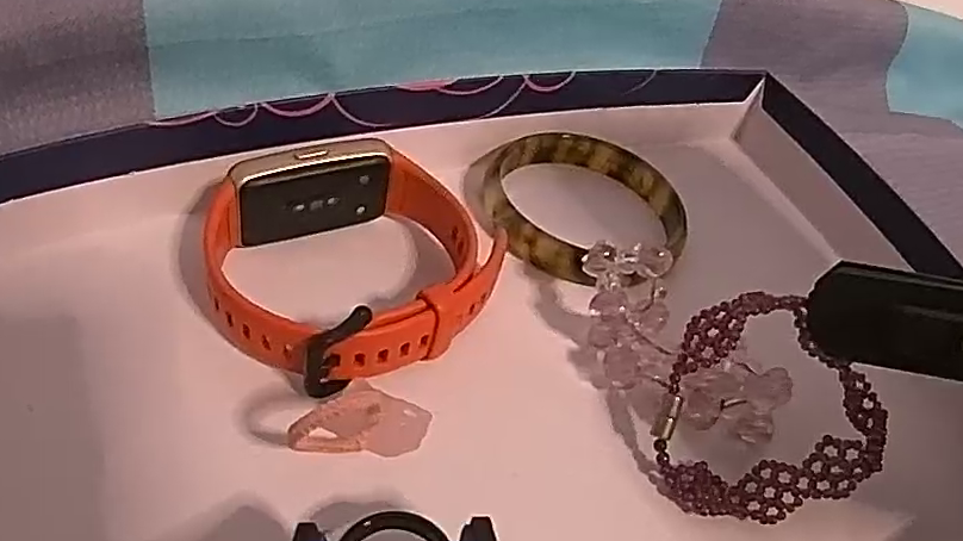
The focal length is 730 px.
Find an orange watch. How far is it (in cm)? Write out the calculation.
Location: (281, 197)
Edge pixels: (226, 176), (445, 348)
Apparent size = √((445 - 226)² + (348 - 176)²) = 278 px
Actual size ≈ 6.7 cm
Depth = focal length × actual size / apparent size = 730 × 6.7 / 278 = 17.6 cm
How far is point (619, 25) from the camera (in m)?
0.284
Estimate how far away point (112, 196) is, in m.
0.181
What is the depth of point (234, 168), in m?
0.172
